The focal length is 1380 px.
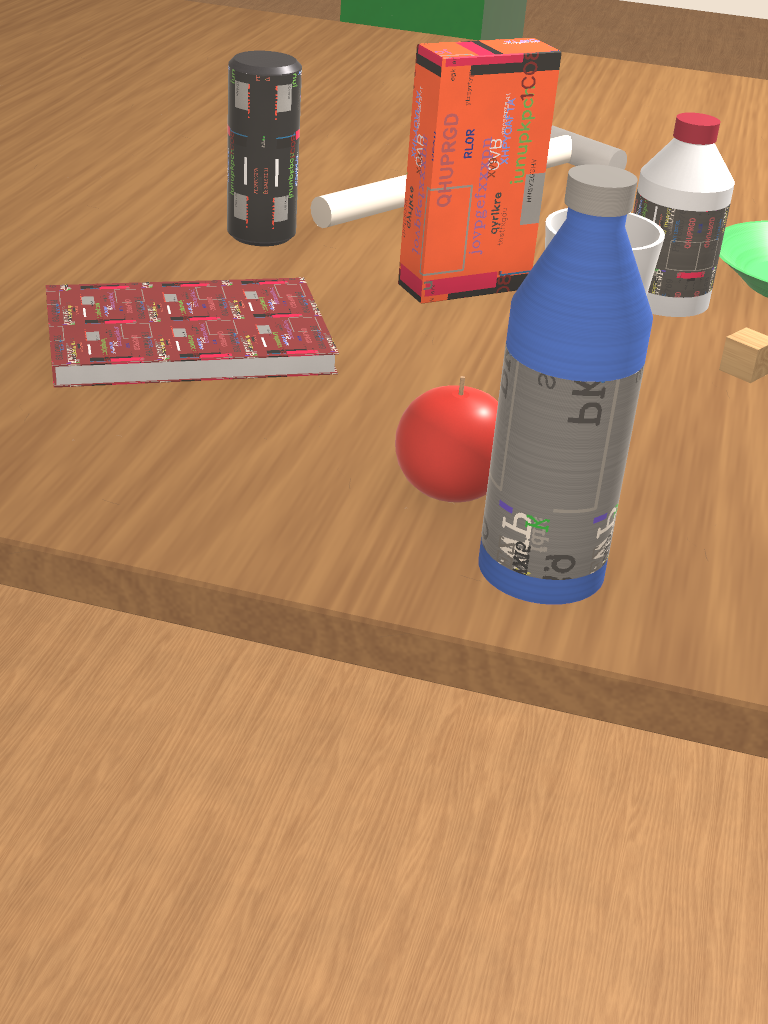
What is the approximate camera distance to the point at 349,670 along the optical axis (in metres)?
1.70

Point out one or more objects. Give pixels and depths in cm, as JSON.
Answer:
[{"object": "can", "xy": [263, 147], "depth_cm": 100.2}, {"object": "book", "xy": [186, 332], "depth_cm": 87.8}]

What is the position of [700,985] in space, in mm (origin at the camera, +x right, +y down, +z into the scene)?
(306, 458, 1334)

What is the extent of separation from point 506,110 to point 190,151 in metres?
0.39

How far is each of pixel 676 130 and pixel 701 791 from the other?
0.86 m

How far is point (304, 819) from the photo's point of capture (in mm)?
1484

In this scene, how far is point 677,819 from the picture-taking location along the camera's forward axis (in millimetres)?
1523

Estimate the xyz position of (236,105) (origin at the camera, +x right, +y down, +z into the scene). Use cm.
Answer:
(-10.6, -29.3, 99.3)

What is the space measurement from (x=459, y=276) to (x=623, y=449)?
36.2 cm

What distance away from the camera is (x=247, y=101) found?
0.99 metres

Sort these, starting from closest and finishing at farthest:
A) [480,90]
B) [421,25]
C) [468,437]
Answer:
[468,437] → [480,90] → [421,25]

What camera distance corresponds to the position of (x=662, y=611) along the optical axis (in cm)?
68.3

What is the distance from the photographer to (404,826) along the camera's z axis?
1.49 m

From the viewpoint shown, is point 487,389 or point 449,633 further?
point 487,389

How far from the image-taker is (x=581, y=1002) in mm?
1308

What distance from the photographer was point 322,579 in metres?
0.69

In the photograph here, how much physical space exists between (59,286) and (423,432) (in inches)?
13.01

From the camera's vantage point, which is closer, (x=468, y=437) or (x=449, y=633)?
(x=449, y=633)
